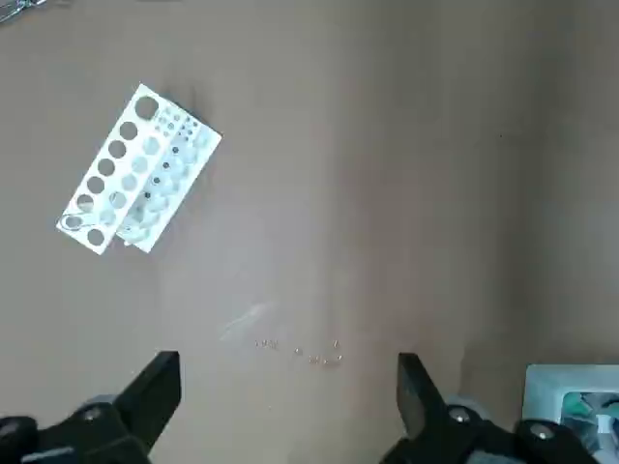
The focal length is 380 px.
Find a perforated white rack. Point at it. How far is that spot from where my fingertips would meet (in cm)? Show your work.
Where the fingertips would meet: pixel (291, 359), depth ≈ 15.6 cm
Perforated white rack: pixel (156, 150), depth ≈ 47.7 cm
Ahead = object depth - fingertip depth = 47.7 - 15.6 = 32.1 cm
Right of the fingertips ≈ -18.9 cm
Down from the fingertips ≈ -16.2 cm
Straight-line distance = sqrt(ahead^2 + right^2 + down^2) = sqrt(32.1^2 + (-18.9)^2 + (-16.2)^2) = 40.6 cm
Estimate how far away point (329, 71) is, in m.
0.557
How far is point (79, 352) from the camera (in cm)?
62.9
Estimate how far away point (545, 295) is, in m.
0.621
